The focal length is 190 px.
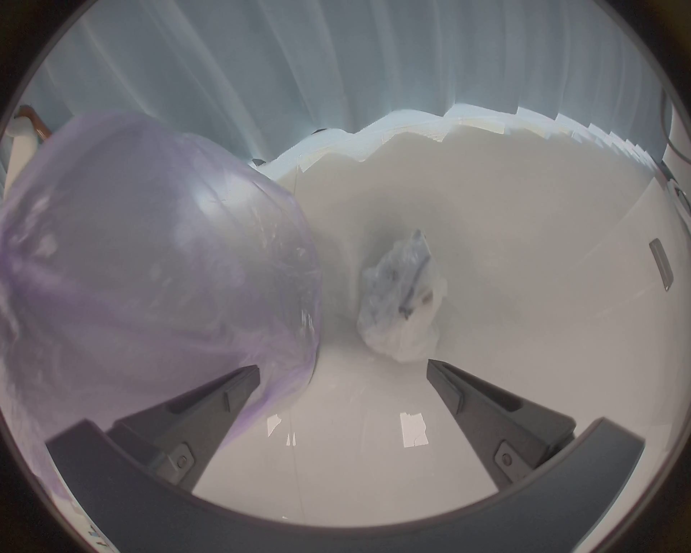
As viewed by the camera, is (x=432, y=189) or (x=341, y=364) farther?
(x=432, y=189)

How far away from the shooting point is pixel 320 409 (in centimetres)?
17.0

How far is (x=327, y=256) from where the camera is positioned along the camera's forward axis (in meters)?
0.25

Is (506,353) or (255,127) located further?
(255,127)

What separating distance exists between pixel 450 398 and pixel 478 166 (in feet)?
1.16

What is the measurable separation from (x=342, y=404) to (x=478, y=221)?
10.80 inches

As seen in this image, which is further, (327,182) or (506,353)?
(327,182)

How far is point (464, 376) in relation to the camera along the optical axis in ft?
0.22

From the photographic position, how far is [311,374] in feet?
0.63

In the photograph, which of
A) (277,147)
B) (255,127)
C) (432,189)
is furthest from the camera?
(277,147)

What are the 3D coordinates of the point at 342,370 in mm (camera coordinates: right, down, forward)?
(-2, 97, 181)

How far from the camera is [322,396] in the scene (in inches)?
6.93

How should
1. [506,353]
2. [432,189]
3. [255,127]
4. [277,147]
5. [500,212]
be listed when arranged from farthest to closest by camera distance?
[277,147]
[255,127]
[432,189]
[500,212]
[506,353]

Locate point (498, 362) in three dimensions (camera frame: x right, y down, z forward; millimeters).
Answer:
(148, 82, 136)

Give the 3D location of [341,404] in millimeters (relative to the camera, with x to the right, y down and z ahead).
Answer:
(-4, 130, 167)

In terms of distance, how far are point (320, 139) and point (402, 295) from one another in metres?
0.45

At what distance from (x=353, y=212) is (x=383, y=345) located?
193 mm

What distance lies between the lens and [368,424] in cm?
15.2

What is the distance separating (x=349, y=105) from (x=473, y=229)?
0.34 meters

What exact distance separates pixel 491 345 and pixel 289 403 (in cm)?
22.3

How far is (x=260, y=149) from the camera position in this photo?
36.4cm

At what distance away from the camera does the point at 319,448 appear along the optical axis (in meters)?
0.15

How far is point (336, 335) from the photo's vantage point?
7.83 inches
